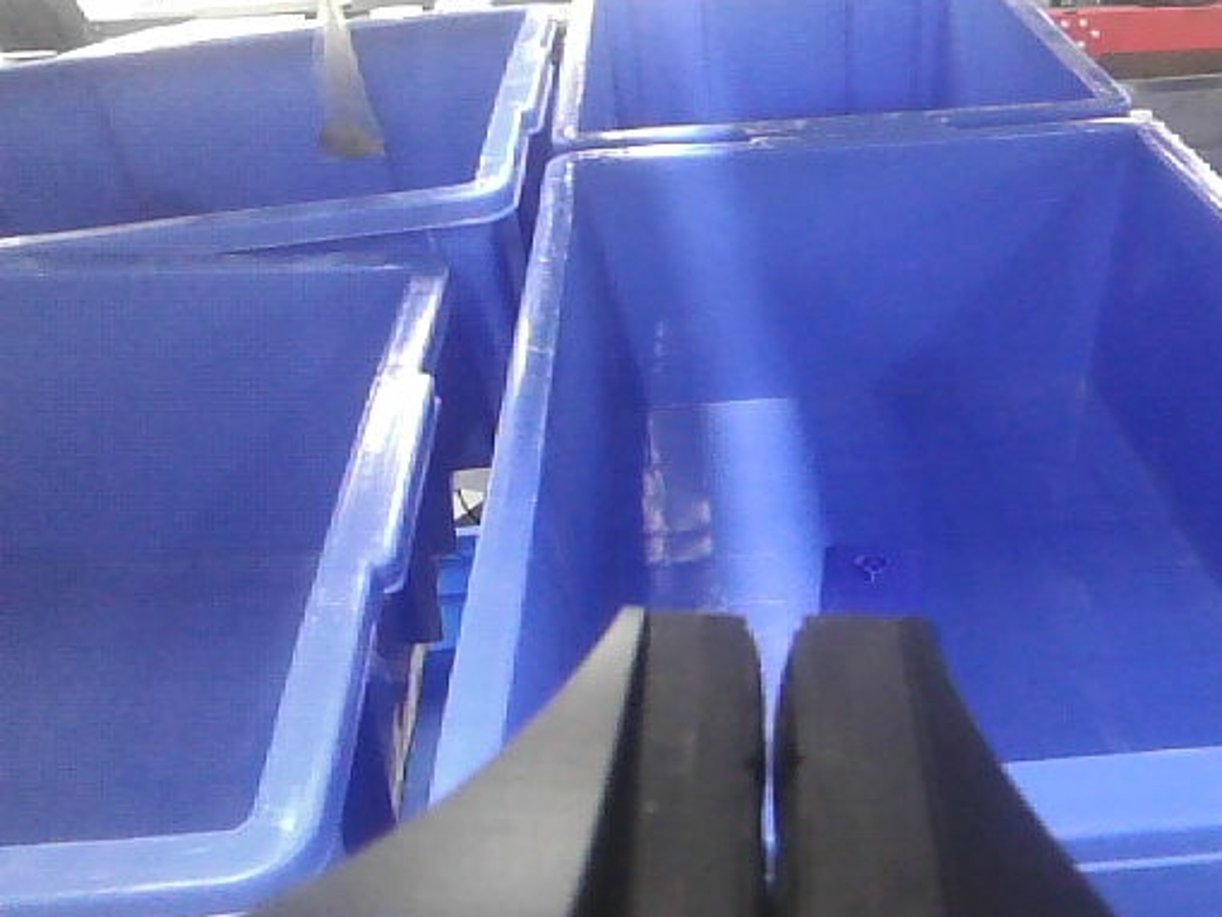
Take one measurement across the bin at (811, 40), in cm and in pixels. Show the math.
True size ≈ 34.5 cm
Opposite edges: (564, 55), (1053, 26)
Size in pixels = √((1053 - 564)² + (55 - 26)²) = 490 px
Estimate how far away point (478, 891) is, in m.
0.071
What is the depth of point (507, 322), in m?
0.607
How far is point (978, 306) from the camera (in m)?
0.737
